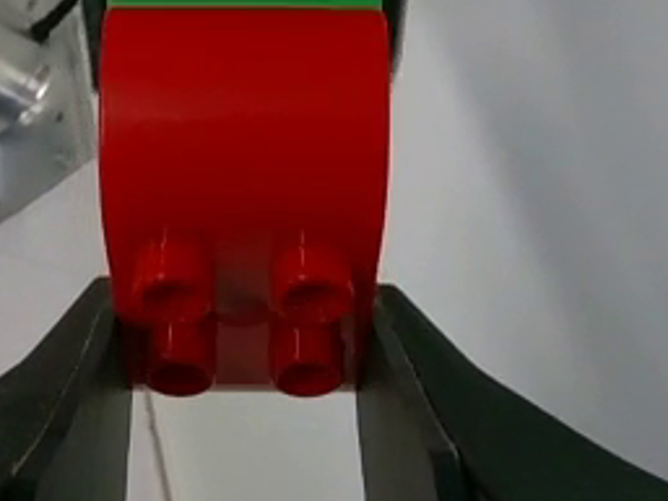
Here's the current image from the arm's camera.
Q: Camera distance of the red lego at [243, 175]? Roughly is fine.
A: 11 cm
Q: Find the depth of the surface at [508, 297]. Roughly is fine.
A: 41 cm
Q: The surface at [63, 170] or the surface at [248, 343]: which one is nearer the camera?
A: the surface at [248, 343]
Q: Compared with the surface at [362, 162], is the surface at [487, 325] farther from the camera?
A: yes
